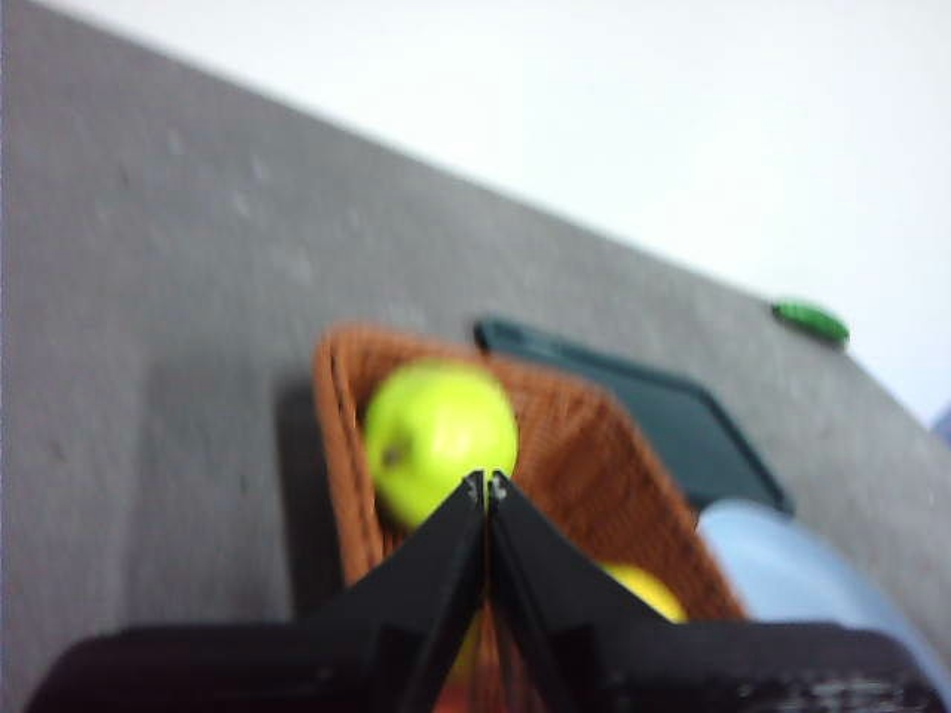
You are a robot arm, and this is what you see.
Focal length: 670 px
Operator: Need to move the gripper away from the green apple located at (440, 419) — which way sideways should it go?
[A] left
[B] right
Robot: B
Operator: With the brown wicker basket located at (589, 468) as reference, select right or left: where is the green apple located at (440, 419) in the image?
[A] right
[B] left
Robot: B
